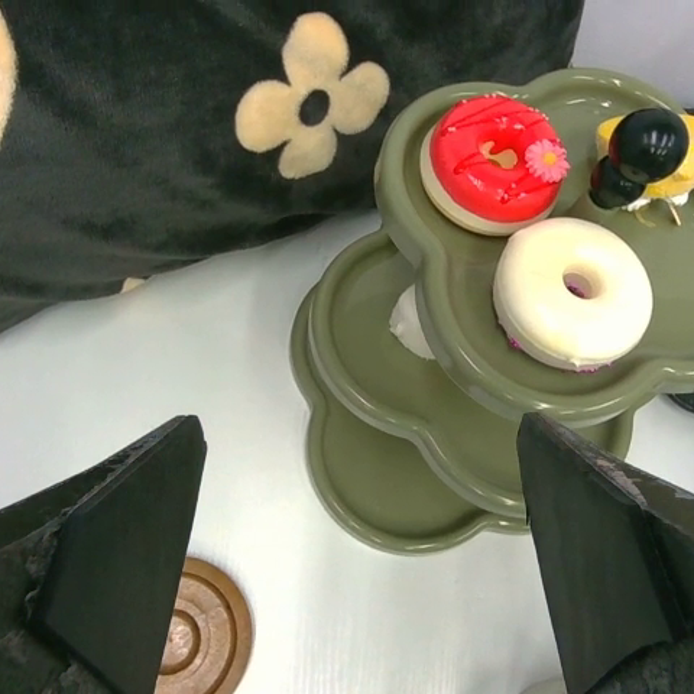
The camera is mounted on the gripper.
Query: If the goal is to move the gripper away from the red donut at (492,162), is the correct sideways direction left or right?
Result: left
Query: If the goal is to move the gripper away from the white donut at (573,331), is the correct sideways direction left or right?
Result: left
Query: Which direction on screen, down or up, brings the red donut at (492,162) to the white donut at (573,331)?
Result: down
